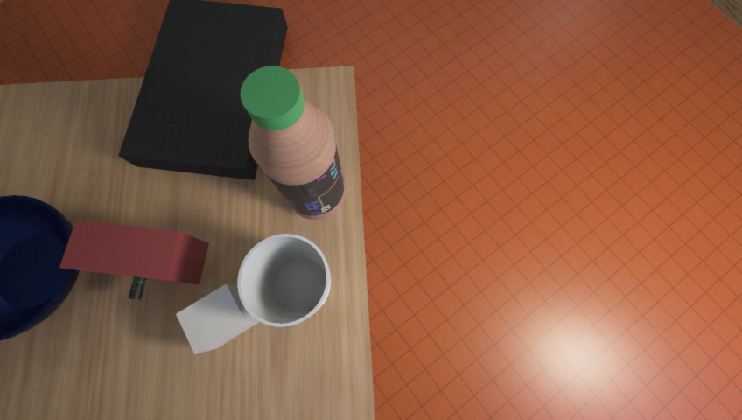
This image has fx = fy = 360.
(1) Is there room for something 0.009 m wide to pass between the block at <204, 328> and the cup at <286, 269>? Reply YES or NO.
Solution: YES
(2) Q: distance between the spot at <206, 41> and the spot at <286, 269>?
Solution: approx. 0.235 m
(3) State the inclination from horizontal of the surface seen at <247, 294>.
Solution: approx. 85°
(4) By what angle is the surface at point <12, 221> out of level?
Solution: approx. 47°
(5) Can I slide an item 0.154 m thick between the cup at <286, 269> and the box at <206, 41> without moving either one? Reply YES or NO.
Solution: NO
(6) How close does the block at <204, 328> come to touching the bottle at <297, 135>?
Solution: approx. 0.079 m
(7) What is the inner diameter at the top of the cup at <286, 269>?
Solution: approx. 0.058 m
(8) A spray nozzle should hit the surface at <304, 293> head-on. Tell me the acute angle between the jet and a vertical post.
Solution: approx. 0°
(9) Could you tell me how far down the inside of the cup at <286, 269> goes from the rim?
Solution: approx. 0.067 m
